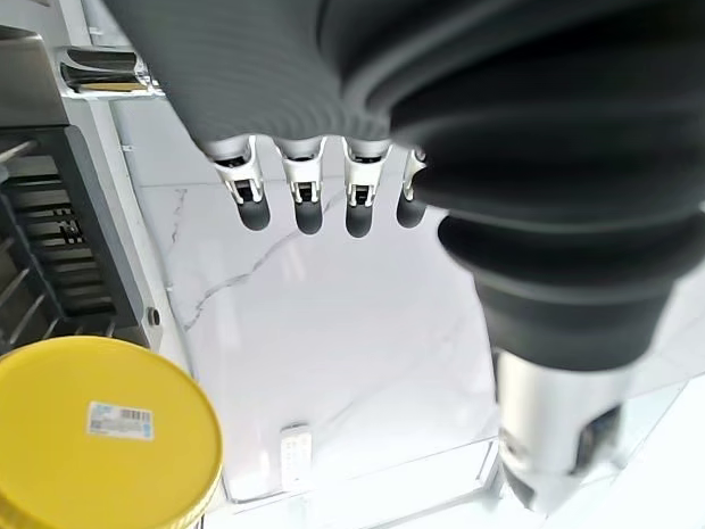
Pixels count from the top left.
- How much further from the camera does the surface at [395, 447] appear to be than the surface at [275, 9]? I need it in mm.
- The gap is 987 mm.
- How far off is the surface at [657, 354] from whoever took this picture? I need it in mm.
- 1065 mm or so.
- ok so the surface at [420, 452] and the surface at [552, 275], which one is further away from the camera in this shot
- The more distant is the surface at [420, 452].
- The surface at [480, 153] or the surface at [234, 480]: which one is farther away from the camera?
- The surface at [234, 480], it's more distant.
